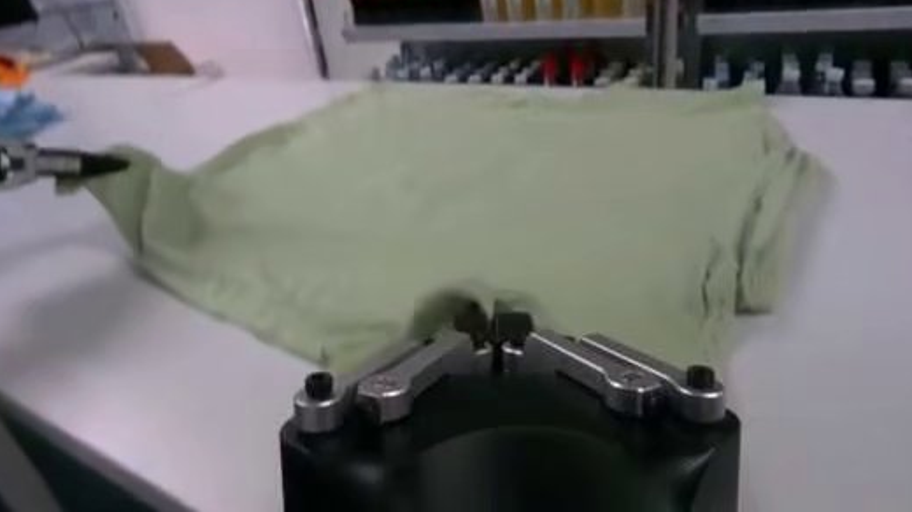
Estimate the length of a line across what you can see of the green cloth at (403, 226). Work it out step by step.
Actual size ≈ 52.4 cm
Opposite edges: (120, 231), (790, 221)
Size in pixels = sqrt((790 - 120)^2 + (231 - 221)^2) = 670 px
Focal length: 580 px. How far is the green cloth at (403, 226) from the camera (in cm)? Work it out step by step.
Distance = focal length * actual size / size in pixels = 580 * 52.4 / 670 = 45.4 cm
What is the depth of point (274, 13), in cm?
257.3
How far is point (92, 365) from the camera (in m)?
0.37
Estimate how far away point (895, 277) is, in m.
0.34
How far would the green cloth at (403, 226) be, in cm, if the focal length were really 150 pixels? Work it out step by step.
Distance = focal length * actual size / size in pixels = 150 * 52.4 / 670 = 11.7 cm
